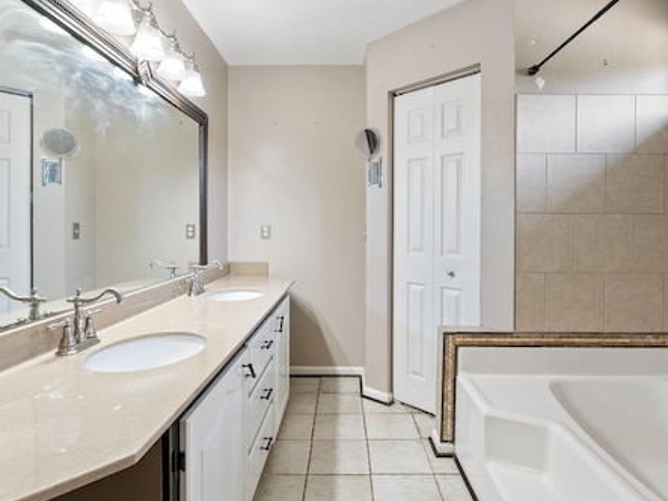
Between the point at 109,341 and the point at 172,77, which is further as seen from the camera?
the point at 172,77

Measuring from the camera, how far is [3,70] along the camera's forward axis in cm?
98

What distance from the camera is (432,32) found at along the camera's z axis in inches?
86.6

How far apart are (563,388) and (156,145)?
235 cm

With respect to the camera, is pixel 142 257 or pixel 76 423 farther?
pixel 142 257

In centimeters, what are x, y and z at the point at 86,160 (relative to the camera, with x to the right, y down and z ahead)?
(-91, -33, 137)

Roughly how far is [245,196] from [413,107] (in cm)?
146

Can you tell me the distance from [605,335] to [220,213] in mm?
2521

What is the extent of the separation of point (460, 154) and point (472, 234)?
0.48 meters

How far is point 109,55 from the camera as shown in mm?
1421

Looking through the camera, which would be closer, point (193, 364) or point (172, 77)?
point (193, 364)

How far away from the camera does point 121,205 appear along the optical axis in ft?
5.21

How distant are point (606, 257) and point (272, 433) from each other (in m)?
1.94

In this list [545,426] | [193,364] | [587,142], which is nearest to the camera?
[193,364]

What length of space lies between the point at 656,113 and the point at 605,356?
1.26m

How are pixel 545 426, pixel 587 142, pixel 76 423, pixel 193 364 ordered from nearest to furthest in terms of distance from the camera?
pixel 76 423 < pixel 193 364 < pixel 545 426 < pixel 587 142

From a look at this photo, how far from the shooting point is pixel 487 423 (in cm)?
160

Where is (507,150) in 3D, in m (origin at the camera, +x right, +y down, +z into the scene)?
(0.90, -0.53, 1.90)

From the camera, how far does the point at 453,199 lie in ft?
7.30

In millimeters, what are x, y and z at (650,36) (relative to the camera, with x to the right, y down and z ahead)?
(1605, -1084, 1816)

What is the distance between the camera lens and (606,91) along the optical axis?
6.01 feet

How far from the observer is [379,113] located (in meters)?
2.51

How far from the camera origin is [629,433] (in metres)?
1.76
